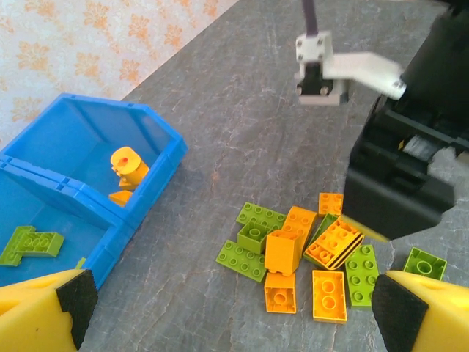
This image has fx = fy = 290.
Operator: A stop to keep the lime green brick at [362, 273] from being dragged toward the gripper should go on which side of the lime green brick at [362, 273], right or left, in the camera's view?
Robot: left
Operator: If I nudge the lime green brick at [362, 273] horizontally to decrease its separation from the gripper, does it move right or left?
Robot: left
